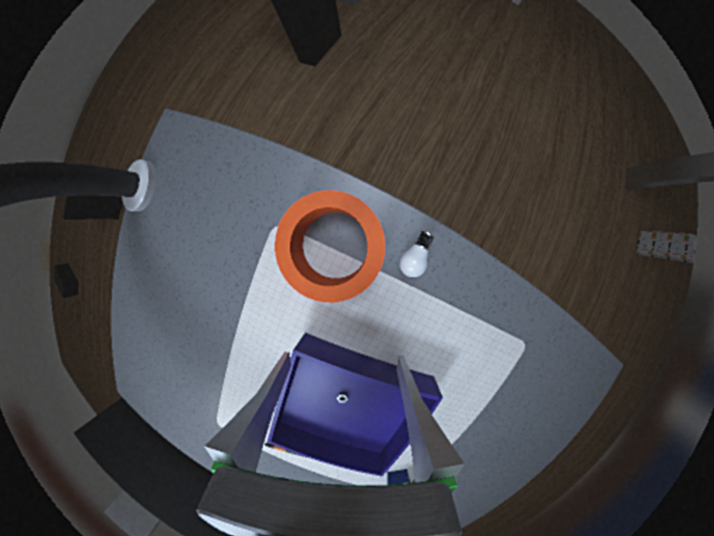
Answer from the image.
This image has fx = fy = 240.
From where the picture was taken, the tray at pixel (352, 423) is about 30.1 cm away.
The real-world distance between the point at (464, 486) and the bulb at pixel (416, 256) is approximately 51.7 cm.
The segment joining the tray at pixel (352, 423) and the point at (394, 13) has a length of 204.0 cm.
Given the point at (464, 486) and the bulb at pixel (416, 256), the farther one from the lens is the point at (464, 486).
